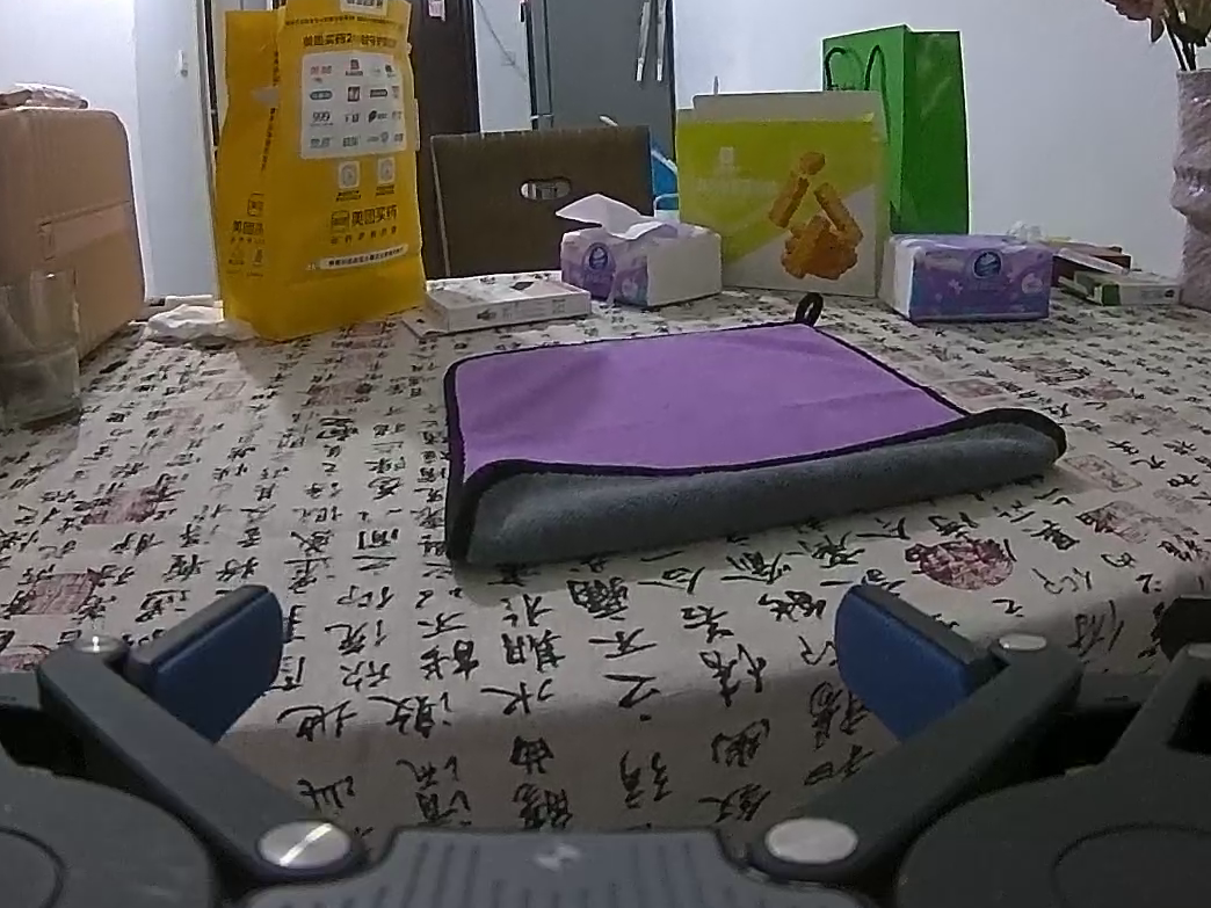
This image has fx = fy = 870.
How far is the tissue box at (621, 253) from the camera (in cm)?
83.3
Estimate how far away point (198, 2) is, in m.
3.303
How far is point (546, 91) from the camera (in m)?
3.269
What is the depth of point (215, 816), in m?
0.060
